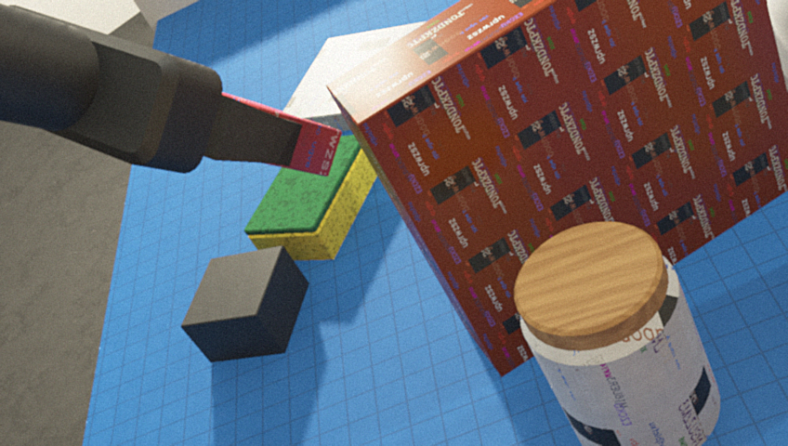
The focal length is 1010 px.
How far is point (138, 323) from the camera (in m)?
0.818
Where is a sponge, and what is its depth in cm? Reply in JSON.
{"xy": [313, 206], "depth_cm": 76.6}
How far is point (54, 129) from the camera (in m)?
0.439
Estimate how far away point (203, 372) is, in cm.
74.0
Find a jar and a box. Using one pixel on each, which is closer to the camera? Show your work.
Jar: pixel (617, 338), depth ≈ 46.2 cm
Box: pixel (246, 305), depth ≈ 70.3 cm
Depths: 46.2 < 70.3
Answer: jar
